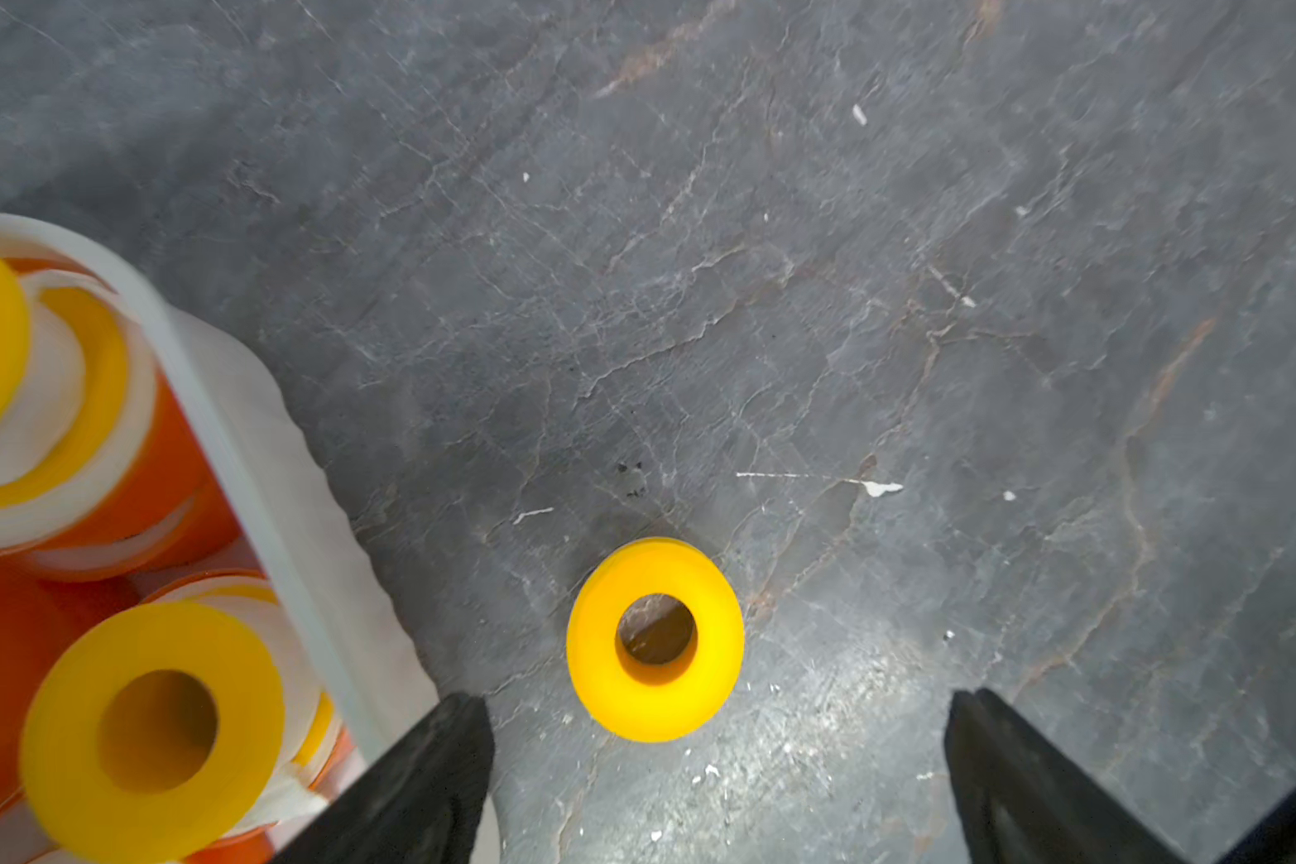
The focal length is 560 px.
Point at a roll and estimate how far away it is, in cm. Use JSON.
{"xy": [172, 720], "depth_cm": 14.6}
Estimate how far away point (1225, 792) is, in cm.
22.5
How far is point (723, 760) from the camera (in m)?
0.203
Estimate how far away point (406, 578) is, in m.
0.197
